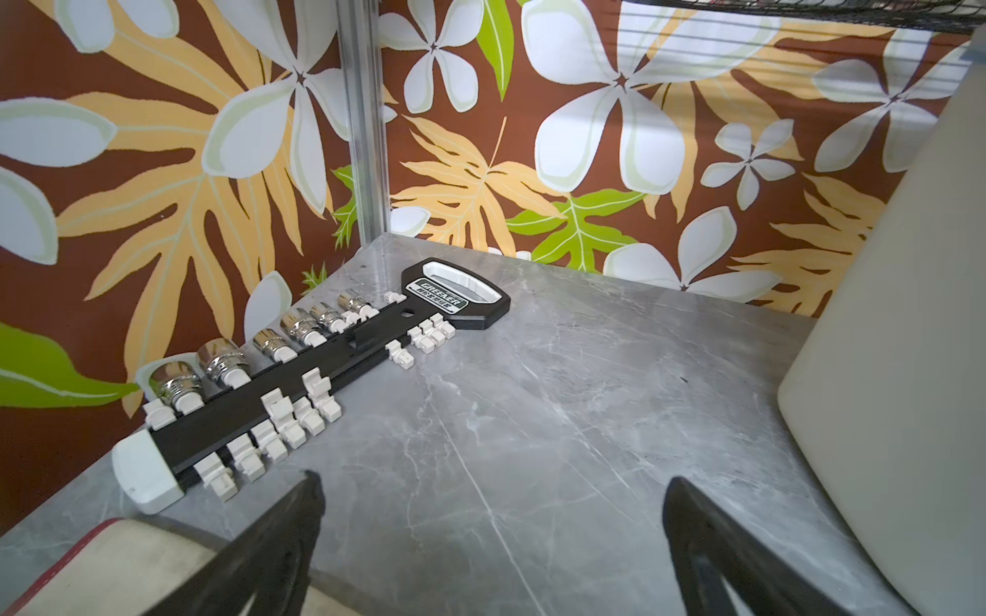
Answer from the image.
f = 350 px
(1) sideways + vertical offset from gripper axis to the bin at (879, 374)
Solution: right: 0.238 meters, down: 0.043 meters
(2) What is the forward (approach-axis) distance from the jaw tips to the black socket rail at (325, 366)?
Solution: roughly 0.164 meters
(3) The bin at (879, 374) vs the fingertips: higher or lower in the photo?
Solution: higher
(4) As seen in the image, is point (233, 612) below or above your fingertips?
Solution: below
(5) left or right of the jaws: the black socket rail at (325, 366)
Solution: left
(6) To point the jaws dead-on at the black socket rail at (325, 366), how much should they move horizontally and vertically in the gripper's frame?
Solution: left: 0.133 meters, down: 0.079 meters
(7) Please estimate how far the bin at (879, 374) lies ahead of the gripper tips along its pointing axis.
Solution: roughly 0.108 meters
